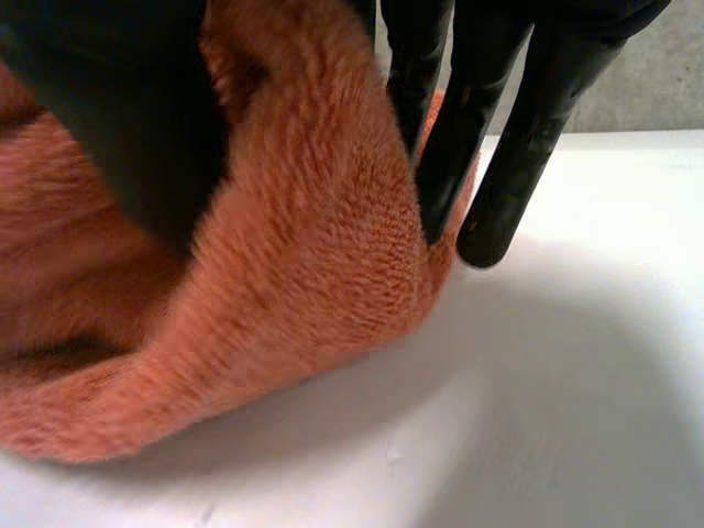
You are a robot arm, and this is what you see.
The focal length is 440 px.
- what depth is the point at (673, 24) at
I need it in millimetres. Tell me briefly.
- 475 mm.
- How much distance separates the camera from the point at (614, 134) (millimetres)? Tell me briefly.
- Around 517 mm.
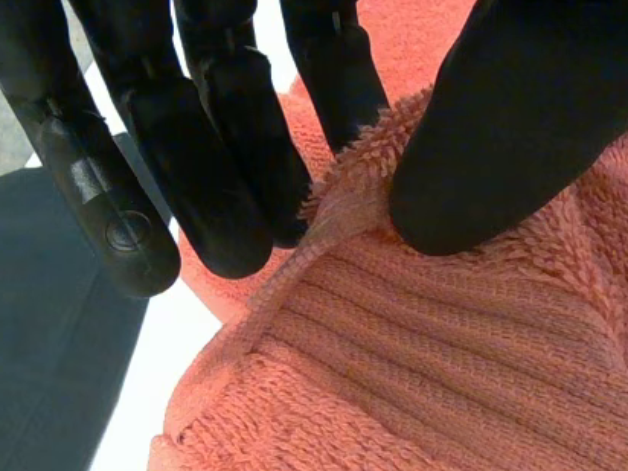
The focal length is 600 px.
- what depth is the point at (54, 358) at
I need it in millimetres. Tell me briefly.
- 281 mm.
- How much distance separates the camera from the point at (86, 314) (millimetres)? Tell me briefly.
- Around 295 mm.
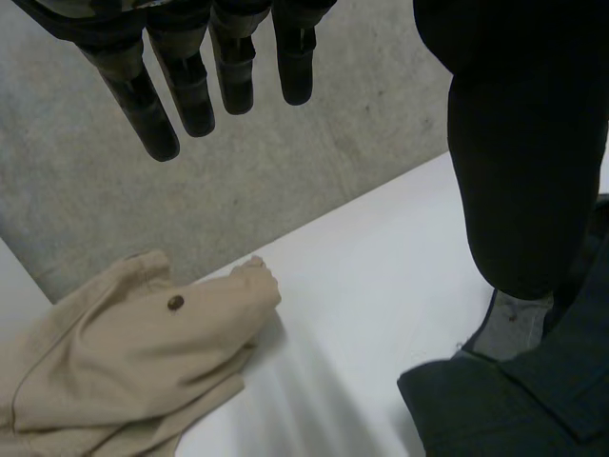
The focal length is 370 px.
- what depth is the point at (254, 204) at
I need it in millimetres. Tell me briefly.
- 704 mm.
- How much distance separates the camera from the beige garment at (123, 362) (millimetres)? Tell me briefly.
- Around 302 mm.
